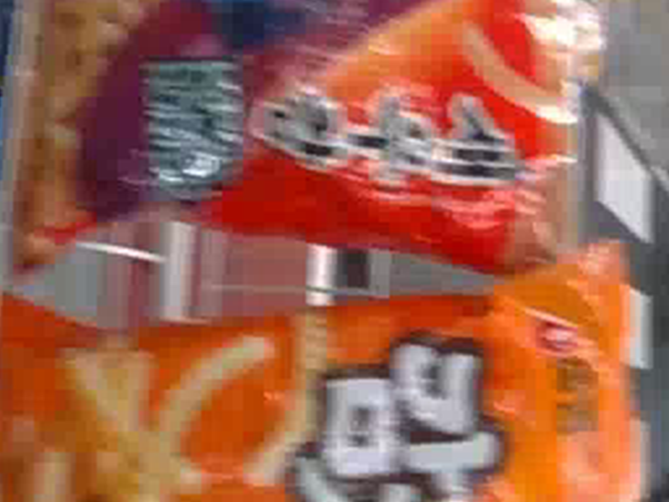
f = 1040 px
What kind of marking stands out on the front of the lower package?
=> It has large, pale, dark-outlined characters printed on it, turned sideways.
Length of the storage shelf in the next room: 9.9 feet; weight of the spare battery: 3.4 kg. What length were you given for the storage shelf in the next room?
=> The storage shelf in the next room is 9.9 feet long.
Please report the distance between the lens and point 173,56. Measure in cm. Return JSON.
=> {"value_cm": 33.5}
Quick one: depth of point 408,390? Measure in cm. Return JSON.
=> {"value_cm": 33.1}
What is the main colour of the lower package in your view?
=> Orange
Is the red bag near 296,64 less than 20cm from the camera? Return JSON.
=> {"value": false}
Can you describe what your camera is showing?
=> Two shiny snack bags, one red and purple and the other orange, lie sideways in a blurry close-up with grey and pinkish surfaces behind them.
